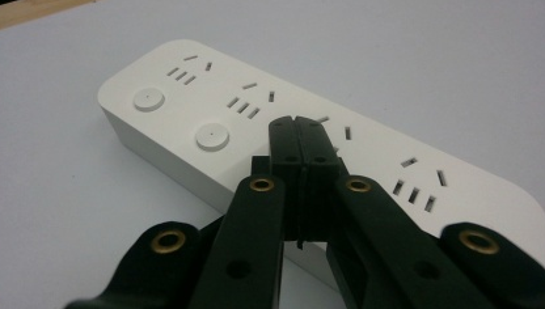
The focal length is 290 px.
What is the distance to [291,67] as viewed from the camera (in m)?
0.206

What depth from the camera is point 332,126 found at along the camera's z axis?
13.0 cm

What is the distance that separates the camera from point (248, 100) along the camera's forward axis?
0.460 feet

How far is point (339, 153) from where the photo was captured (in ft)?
0.398

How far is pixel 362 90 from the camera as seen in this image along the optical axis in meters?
0.192

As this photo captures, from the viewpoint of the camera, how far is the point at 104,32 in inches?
9.18

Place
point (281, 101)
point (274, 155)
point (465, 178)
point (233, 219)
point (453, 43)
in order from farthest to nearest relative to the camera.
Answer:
point (453, 43) → point (281, 101) → point (465, 178) → point (274, 155) → point (233, 219)

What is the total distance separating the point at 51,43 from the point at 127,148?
5.44 inches

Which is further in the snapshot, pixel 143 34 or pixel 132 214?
pixel 143 34

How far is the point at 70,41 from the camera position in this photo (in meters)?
0.226

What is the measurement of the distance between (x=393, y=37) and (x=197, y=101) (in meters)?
0.175

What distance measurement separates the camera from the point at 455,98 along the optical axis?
187mm

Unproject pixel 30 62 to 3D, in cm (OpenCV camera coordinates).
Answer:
(-17.9, -6.8, 21.0)

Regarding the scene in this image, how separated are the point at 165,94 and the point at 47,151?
0.083 meters

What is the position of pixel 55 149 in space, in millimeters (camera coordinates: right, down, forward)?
(-125, -3, 163)

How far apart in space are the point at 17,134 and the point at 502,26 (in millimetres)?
365

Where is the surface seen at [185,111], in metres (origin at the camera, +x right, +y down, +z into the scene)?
(-0.042, -0.020, 0.136)

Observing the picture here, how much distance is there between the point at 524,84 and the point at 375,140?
0.154 metres

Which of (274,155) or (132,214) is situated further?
(132,214)

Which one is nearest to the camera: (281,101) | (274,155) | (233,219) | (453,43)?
(233,219)

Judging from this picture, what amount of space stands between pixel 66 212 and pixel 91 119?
0.063 metres

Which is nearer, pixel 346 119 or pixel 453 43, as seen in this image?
pixel 346 119

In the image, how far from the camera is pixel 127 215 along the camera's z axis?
0.140 meters
